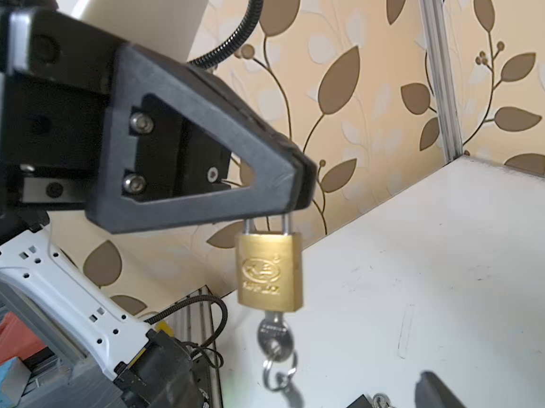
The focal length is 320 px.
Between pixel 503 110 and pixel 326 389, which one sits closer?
pixel 326 389

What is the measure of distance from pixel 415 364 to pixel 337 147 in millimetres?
488

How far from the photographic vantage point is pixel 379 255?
60.8cm

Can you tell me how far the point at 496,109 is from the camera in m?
0.659

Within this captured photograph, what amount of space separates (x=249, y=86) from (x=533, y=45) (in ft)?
1.758

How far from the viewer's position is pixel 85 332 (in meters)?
0.402

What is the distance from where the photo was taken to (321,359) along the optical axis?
0.475m

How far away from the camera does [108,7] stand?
0.433 ft

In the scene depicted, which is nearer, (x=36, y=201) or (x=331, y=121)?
(x=36, y=201)

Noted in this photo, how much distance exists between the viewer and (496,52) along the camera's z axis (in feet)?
1.984

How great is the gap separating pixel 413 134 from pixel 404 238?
0.319 meters

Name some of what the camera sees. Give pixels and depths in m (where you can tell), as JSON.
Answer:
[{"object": "small brass padlock", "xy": [269, 271], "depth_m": 0.109}, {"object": "silver key", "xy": [273, 339]}]

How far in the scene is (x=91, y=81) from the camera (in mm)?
119

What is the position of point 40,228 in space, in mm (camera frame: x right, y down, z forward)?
(-285, 29, 432)

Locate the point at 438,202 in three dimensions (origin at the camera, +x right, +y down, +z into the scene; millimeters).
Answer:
(368, -4, 667)

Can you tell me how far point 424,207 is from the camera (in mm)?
671

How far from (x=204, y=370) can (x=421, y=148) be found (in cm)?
70.9

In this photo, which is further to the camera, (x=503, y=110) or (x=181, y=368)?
(x=503, y=110)
